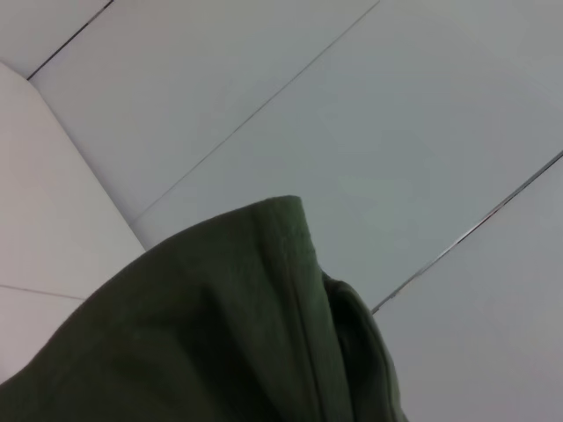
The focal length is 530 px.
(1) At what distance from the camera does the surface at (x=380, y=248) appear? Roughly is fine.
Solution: 78 cm
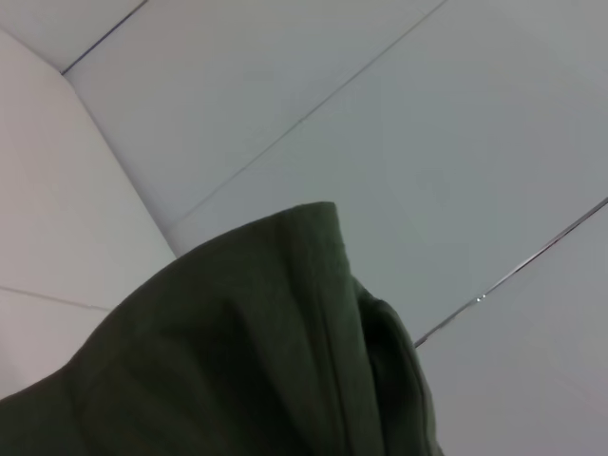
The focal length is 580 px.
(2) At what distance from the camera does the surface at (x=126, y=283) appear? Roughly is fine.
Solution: 68 cm
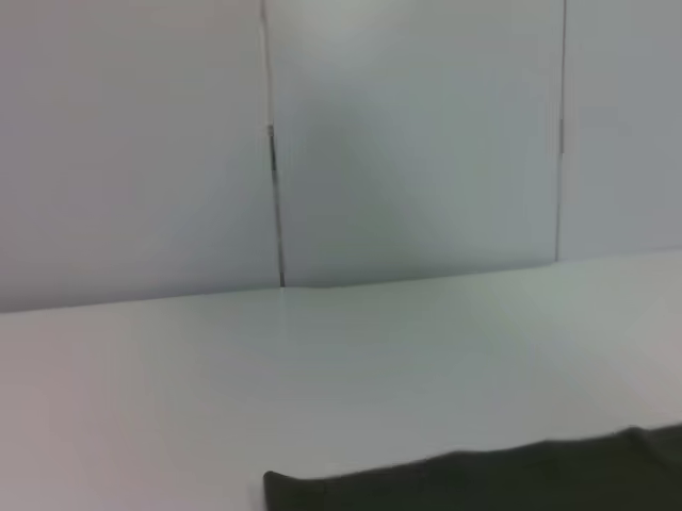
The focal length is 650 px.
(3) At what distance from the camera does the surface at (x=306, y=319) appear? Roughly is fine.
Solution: 75 cm
